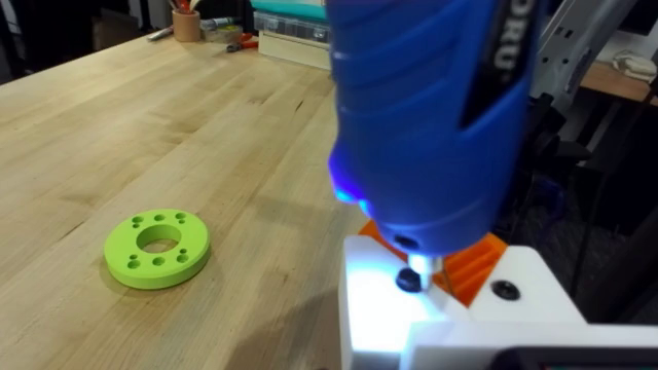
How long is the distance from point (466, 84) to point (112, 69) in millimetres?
713

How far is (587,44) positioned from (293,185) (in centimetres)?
36.1

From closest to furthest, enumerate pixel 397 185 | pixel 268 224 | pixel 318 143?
pixel 397 185 < pixel 268 224 < pixel 318 143

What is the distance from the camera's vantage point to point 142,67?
0.659 meters

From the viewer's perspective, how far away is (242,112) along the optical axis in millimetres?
581

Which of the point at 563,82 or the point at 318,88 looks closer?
the point at 563,82

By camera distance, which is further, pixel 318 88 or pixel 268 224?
pixel 318 88

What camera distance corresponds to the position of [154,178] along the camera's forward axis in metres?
0.425

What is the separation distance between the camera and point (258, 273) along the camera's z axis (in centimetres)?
34.5

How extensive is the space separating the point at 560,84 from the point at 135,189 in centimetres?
49.3

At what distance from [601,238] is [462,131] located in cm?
220.1

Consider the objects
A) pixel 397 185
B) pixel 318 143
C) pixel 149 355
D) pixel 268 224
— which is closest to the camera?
pixel 397 185

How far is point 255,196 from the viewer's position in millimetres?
428

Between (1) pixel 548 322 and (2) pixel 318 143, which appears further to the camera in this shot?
(2) pixel 318 143

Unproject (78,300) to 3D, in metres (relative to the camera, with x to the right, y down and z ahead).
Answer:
(-0.197, 0.089, 0.298)

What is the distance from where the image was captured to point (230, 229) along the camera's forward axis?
0.382 meters

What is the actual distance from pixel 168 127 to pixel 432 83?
0.513m

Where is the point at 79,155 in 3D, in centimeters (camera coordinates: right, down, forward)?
(-28.8, -3.9, 43.8)

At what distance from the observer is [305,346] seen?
29.6 centimetres

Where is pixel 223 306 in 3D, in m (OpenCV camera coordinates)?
(-0.086, 0.099, 0.313)

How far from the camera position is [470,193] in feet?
0.254

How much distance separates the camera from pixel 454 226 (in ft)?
0.266

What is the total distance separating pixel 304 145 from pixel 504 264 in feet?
1.472
